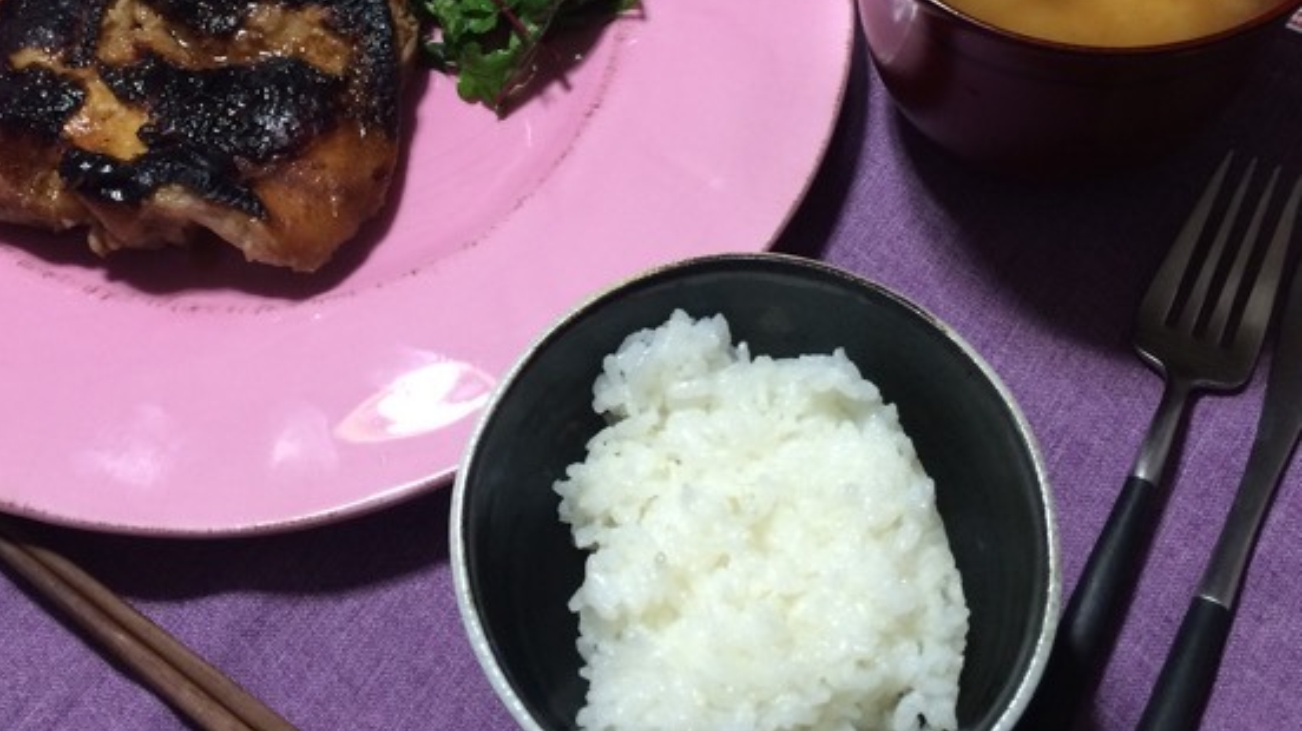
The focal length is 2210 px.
Along the camera's viewing axis, pixel column 1159, row 211 is 54.6cm out.
Along the camera's viewing axis, the wooden chopstick at column 229, row 713 is 47.8cm out.
The distance separating the wooden chopstick at column 229, row 713 and the glazed chicken piece at column 180, row 97 is roughly 15.7cm.
